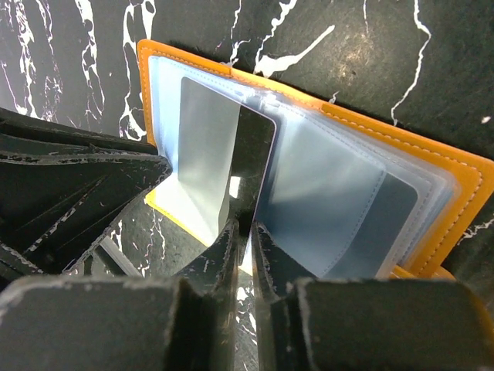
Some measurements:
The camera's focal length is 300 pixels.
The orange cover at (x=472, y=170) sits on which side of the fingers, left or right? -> Right.
